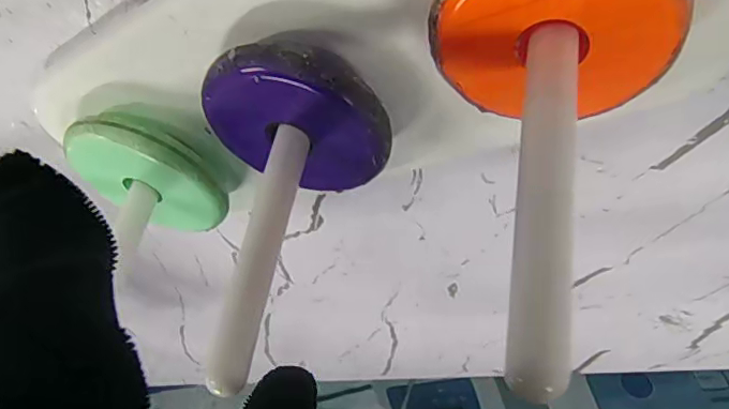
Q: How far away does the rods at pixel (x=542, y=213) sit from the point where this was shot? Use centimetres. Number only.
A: 10.4
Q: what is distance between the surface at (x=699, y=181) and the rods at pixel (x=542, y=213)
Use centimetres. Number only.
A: 11.2
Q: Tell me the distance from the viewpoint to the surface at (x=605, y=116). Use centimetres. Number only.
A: 17.4
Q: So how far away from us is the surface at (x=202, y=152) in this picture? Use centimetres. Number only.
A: 20.4
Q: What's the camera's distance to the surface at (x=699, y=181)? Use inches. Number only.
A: 7.4
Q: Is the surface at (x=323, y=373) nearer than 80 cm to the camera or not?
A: Yes
